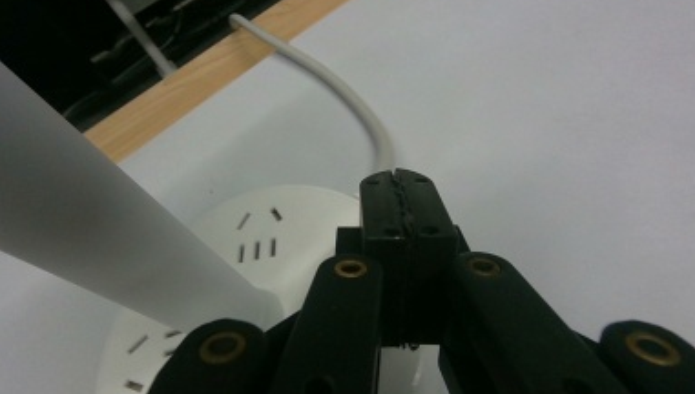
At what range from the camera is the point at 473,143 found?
0.600 feet

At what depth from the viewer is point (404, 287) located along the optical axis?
0.253 feet

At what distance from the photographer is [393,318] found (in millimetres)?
79

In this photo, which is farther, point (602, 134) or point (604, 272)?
point (602, 134)

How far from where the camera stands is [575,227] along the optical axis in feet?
0.48

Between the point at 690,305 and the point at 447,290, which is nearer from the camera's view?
the point at 447,290

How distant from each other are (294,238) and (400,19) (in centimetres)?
17.9

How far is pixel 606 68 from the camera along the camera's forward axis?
18.6 centimetres

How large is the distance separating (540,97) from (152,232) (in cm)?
17.9

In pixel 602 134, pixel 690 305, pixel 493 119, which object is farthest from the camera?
pixel 493 119

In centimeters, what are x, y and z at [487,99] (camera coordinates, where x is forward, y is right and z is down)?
(19.5, 7.0, -4.9)

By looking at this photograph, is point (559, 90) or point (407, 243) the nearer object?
point (407, 243)

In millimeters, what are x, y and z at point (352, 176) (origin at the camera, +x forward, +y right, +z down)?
(191, 3, -10)

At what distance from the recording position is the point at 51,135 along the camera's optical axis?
0.209 feet

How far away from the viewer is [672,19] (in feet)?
0.63

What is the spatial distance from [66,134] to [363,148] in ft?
0.47

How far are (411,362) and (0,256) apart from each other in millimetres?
252

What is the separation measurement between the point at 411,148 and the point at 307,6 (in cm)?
20.4

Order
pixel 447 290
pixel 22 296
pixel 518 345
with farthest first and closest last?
pixel 22 296, pixel 447 290, pixel 518 345

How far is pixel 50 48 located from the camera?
1310mm

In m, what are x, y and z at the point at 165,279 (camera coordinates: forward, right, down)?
(0.089, -0.041, 0.018)

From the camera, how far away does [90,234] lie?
72 millimetres
